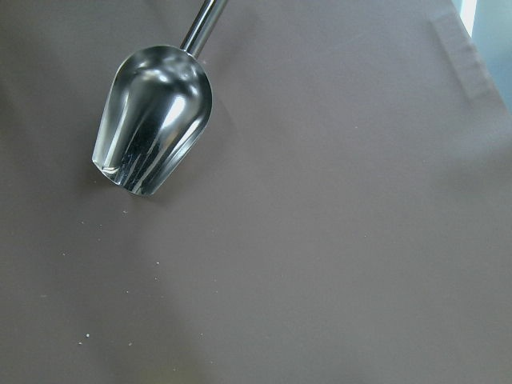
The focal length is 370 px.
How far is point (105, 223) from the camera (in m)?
0.382
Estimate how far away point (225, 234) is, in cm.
38.7
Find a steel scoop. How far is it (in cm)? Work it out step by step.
Location: (151, 119)
Opposite edges: (115, 75), (211, 107)
Size in pixels = √((211 - 115)² + (107 - 75)²) = 101 px
True size ≈ 9.4 cm
Depth = focal length × true size / size in pixels = 370 × 9.4 / 101 = 34.4 cm
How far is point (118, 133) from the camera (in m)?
0.358
